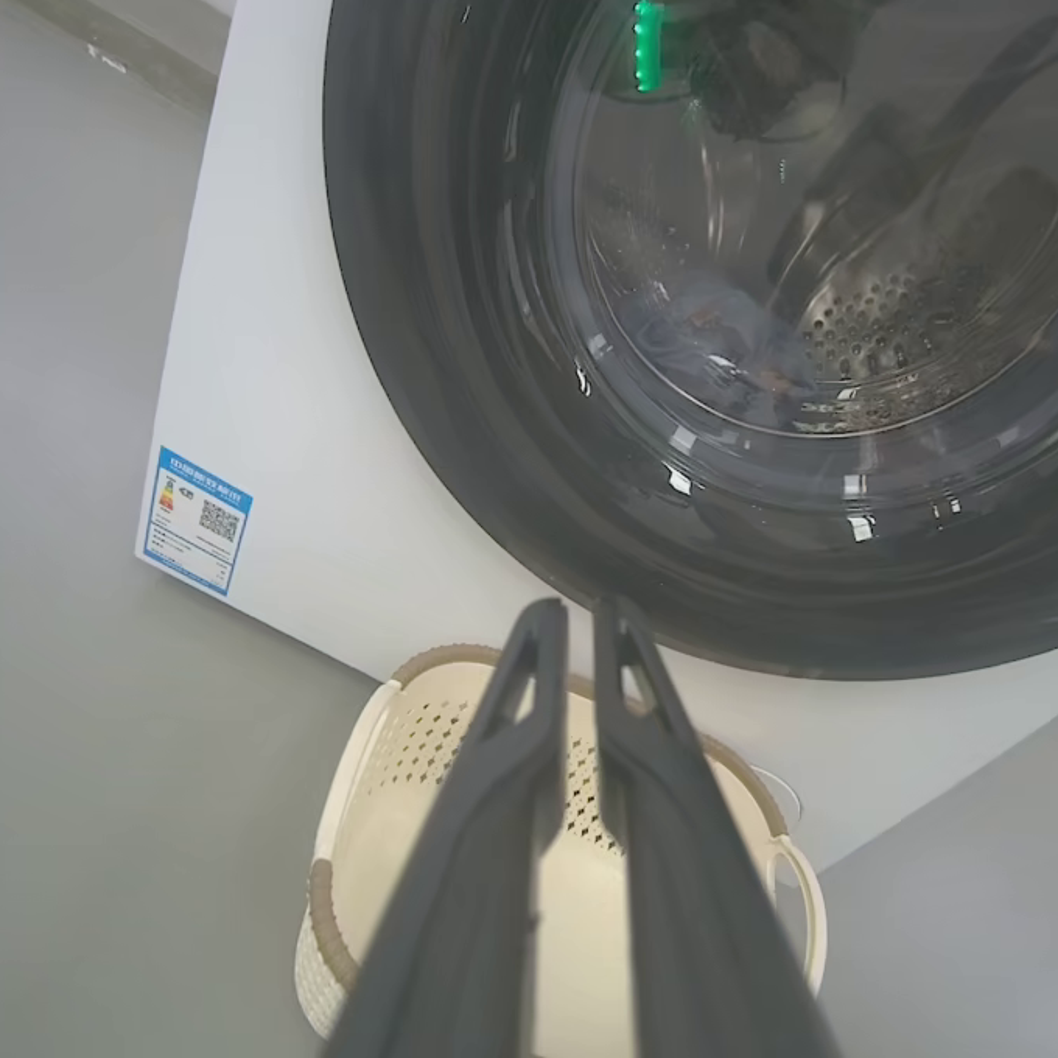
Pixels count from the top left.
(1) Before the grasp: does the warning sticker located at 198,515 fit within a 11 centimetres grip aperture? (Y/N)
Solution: Y
